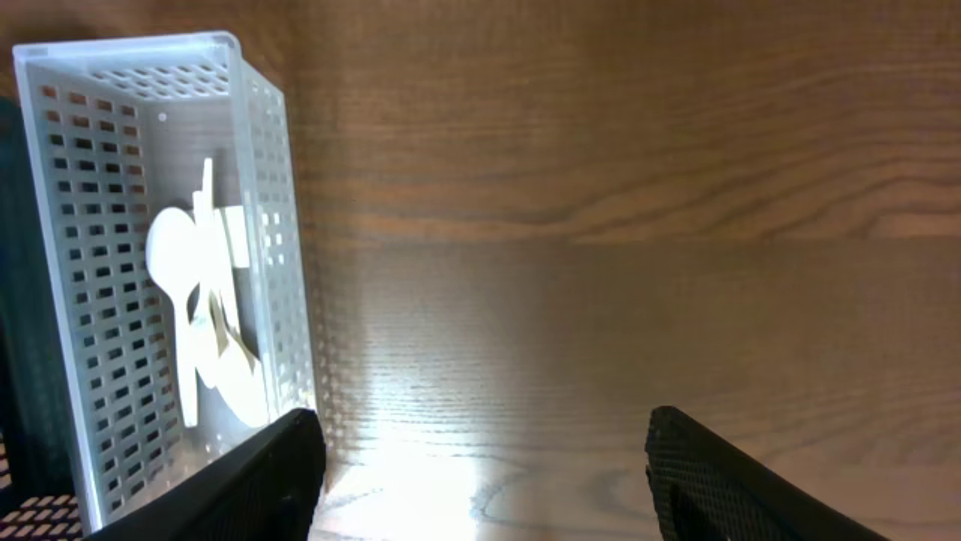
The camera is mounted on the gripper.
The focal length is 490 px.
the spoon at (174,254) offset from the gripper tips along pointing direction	10 inches
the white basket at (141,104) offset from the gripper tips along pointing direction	11 inches
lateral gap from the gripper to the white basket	Left by 9 inches
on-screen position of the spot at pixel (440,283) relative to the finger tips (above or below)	Above
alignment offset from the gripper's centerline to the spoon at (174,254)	Left by 9 inches, then down by 3 inches
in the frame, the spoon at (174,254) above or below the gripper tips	Above
